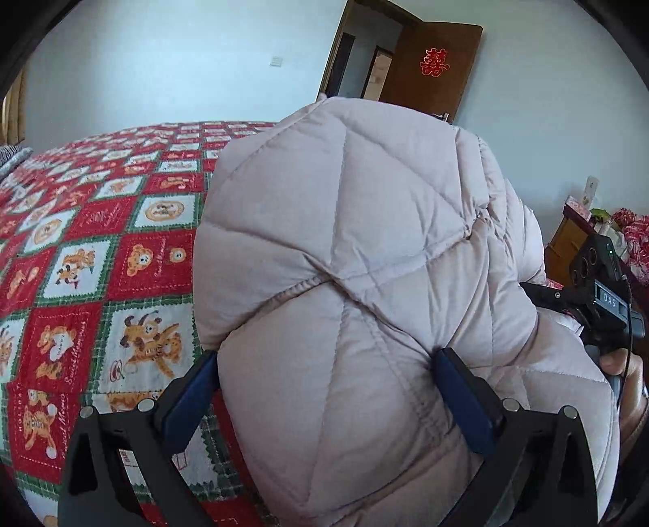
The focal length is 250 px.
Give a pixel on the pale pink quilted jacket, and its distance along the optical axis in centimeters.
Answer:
[365, 284], 10.3 centimeters

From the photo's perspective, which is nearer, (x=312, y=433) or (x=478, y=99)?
(x=312, y=433)

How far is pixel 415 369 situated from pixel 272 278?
7.1 centimetres

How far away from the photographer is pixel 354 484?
0.069 metres

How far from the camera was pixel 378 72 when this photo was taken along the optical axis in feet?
10.307

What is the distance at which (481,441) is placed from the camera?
55 mm

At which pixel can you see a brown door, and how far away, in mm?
[430,77], 1581 mm

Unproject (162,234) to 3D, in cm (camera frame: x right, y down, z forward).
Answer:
(-18.0, -5.0, 22.9)

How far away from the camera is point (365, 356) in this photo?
9.4cm

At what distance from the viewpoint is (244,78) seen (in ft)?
4.701

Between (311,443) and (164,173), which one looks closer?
(311,443)

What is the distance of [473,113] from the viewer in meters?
1.465

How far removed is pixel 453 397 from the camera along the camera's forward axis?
0.262ft

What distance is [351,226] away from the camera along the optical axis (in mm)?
103

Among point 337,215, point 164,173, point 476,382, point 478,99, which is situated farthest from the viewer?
point 478,99

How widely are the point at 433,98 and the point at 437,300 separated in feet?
7.924

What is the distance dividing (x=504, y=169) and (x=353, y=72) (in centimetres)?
315.2

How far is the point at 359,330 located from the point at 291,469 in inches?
2.48

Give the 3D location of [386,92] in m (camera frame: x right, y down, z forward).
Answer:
(0.642, -2.019, 2.088)
